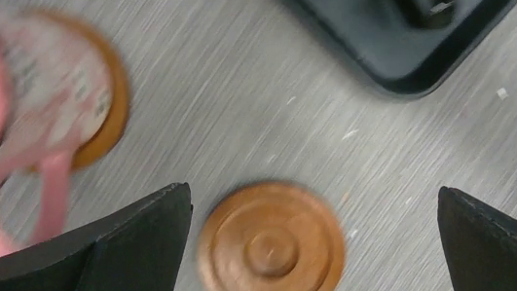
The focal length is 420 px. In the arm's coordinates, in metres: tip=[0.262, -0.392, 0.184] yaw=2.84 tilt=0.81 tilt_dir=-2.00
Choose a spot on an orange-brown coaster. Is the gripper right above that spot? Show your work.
Orange-brown coaster: at (270, 247)
Spot straight below the gripper: (287, 151)
Error right in the picture ~ -0.013 m
Error up in the picture ~ -0.071 m
Picture right, in the arm's axes = (cos(yaw), sin(yaw)) = (cos(2.84), sin(2.84)) = (-0.955, 0.297)
Picture up, in the arm's axes = (-sin(yaw), cos(yaw)) = (-0.297, -0.955)
Move = error right * picture right + error up * picture up = -0.013 * (-0.955, 0.297) + (-0.071) * (-0.297, -0.955) = (0.034, 0.064) m
New position = tip + move = (0.262, -0.392) + (0.034, 0.064) = (0.296, -0.328) m
Length of the move = sqrt(0.034**2 + 0.064**2) = 0.072 m
Lined up (within 0.02 m)? 0.072 >= 0.02, so no
